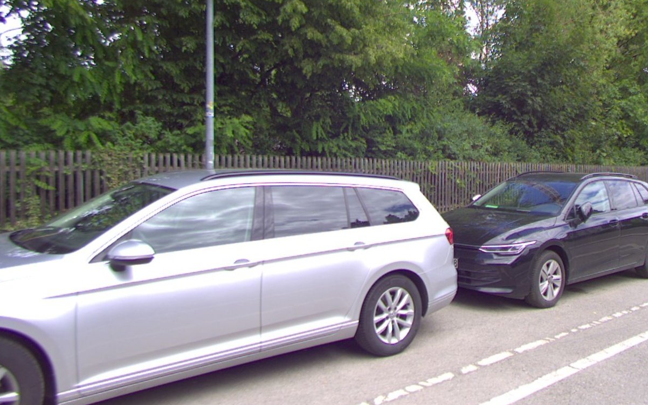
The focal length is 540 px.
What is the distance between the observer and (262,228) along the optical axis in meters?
3.76

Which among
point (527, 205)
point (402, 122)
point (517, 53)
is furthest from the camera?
point (517, 53)

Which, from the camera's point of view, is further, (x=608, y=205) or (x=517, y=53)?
(x=517, y=53)

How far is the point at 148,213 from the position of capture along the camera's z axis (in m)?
3.41

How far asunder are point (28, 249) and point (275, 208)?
153 centimetres

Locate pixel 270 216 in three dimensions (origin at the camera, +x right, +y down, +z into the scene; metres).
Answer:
(-0.37, 0.09, 3.86)

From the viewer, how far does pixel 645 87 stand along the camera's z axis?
1832 cm

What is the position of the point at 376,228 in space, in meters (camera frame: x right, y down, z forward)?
(0.43, 0.21, 4.33)

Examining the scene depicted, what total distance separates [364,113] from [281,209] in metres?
6.75

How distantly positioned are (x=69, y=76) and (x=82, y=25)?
0.76 m

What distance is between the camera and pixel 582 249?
606cm

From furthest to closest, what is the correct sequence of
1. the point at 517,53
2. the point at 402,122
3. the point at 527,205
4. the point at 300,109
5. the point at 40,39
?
the point at 517,53
the point at 402,122
the point at 300,109
the point at 40,39
the point at 527,205

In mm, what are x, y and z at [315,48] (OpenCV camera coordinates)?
(-138, -2524, 9010)

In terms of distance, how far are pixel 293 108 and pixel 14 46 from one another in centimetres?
466

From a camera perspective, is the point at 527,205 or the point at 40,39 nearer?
the point at 527,205

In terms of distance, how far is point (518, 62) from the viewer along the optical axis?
14636 mm

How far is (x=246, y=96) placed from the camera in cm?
945

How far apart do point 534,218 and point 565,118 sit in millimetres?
9736

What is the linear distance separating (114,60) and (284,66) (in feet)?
10.6

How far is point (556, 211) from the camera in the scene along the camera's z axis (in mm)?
6107

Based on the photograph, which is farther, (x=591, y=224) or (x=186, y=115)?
(x=186, y=115)

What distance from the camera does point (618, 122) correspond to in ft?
55.8

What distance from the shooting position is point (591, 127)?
15643mm
